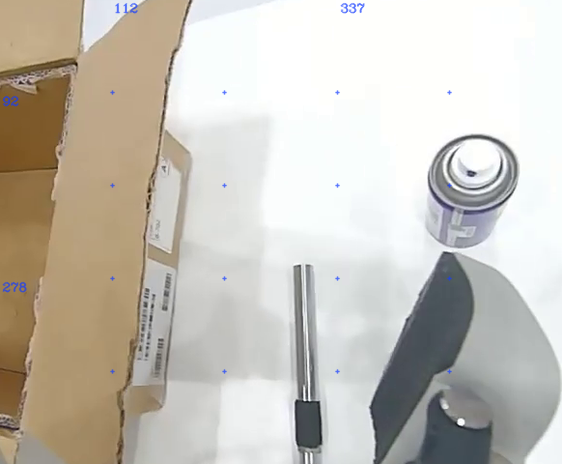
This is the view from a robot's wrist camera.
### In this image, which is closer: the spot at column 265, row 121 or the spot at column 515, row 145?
spot at column 515, row 145

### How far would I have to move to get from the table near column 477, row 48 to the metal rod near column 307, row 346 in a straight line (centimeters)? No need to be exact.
27

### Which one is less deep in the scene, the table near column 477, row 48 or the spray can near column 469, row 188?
spray can

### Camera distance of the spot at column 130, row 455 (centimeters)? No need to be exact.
38

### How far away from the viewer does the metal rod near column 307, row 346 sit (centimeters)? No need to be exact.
36

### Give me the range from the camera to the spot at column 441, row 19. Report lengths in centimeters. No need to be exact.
40

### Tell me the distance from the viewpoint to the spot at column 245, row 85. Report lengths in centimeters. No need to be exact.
44

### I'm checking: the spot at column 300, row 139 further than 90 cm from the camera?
nope

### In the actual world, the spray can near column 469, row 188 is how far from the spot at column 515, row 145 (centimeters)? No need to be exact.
13

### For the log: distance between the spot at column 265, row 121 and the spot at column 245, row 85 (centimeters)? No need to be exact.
4

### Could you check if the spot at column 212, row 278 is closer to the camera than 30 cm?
nope

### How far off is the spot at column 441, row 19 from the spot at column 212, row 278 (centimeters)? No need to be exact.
29

